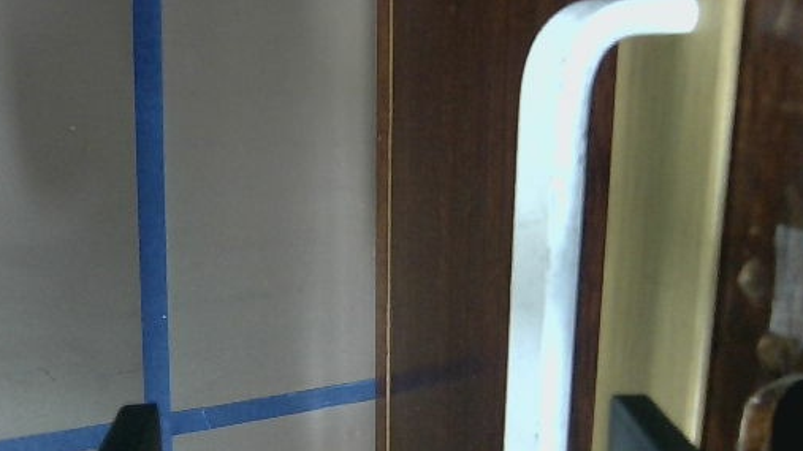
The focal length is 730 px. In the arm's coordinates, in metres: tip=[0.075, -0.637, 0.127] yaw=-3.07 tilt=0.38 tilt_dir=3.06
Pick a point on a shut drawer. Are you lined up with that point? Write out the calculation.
Shut drawer: at (770, 40)
Spot straight below the gripper: (228, 245)
Offset right in the image ≈ 0.058 m
Offset up in the image ≈ 0.080 m
Image right, in the arm's axes = (cos(yaw), sin(yaw)) = (cos(-3.07), sin(-3.07)) = (-0.997, -0.072)
Image up, in the arm's axes = (-sin(yaw), cos(yaw)) = (0.072, -0.997)
Move = offset right × image right + offset up × image up = 0.058 × (-0.997, -0.072) + 0.080 × (0.072, -0.997) = (-0.052, -0.084) m
Goal = tip + move = (0.075, -0.637) + (-0.052, -0.084) = (0.023, -0.721) m
Distance to move = √((-0.052)² + (-0.084)²) = 0.099 m
Lined up (within 0.02 m)? 0.099 ≥ 0.02, so no
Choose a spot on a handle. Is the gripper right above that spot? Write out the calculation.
Handle: at (548, 246)
Spot straight below the gripper: (228, 245)
Offset right in the image ≈ 0.028 m
Offset up in the image ≈ 0.040 m
Image right, in the arm's axes = (cos(yaw), sin(yaw)) = (cos(-3.07), sin(-3.07)) = (-0.997, -0.072)
Image up, in the arm's axes = (-sin(yaw), cos(yaw)) = (0.072, -0.997)
Move = offset right × image right + offset up × image up = 0.028 × (-0.997, -0.072) + 0.040 × (0.072, -0.997) = (-0.025, -0.042) m
Goal = tip + move = (0.075, -0.637) + (-0.025, -0.042) = (0.050, -0.679) m
Distance to move = √((-0.025)² + (-0.042)²) = 0.049 m
Lined up (within 0.02 m)? 0.049 ≥ 0.02, so no
